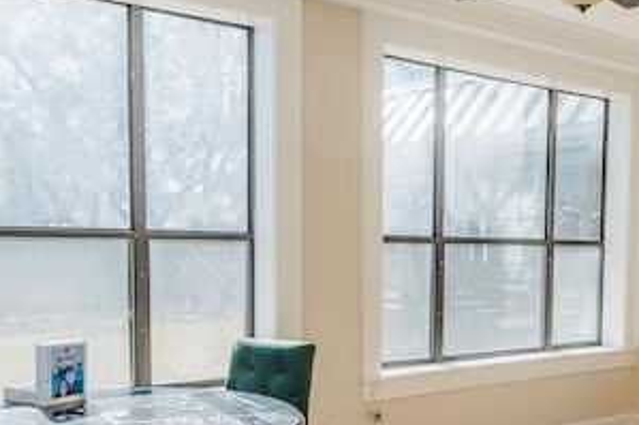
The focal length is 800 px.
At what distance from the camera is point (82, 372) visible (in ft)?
9.70

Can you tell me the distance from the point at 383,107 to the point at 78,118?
163 centimetres

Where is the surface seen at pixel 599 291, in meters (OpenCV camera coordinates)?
(2.07, 0.58, 5.70)

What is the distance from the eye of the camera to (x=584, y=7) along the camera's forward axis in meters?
3.13

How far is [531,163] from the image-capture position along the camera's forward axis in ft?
17.6

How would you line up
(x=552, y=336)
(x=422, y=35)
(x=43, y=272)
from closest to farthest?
(x=43, y=272), (x=422, y=35), (x=552, y=336)

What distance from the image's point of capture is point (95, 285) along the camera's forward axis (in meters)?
3.71

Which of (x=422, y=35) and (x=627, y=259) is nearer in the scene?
(x=422, y=35)

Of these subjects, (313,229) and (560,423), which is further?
(560,423)

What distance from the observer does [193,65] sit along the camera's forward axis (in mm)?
4037

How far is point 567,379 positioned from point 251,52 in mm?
2978

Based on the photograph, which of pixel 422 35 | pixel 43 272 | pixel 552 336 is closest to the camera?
pixel 43 272

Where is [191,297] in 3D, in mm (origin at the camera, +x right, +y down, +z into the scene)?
(-621, 424, 3946)

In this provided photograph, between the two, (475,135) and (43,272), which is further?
(475,135)

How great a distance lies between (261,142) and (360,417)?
1.55 m

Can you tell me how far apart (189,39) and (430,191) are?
1685 mm

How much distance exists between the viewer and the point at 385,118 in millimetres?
4666

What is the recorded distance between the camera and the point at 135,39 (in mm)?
3862

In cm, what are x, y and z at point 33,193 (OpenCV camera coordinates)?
(-123, -7, 360)

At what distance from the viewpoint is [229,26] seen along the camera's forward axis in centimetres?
414

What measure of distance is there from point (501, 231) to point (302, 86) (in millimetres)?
1837

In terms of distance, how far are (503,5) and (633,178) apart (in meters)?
1.79

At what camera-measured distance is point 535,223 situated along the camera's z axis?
5.37 m
